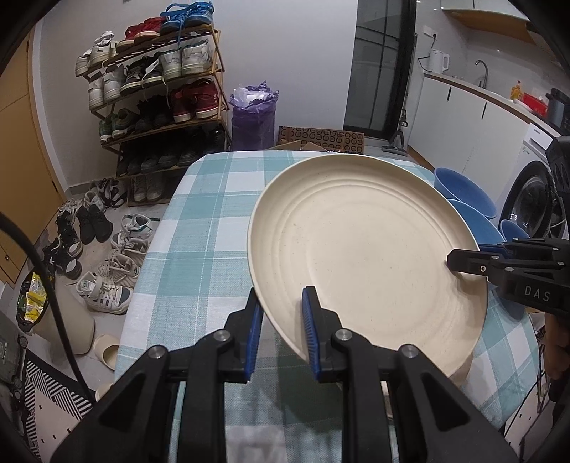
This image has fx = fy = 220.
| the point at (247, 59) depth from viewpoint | 79.4 centimeters |
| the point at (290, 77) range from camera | 88.7 centimeters |
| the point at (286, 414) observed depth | 16.0 centimeters |
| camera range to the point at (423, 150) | 157.5 centimeters |
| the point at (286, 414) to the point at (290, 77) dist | 121.4 centimeters |
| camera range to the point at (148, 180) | 104.1 centimeters |
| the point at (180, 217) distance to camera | 34.7 centimeters |
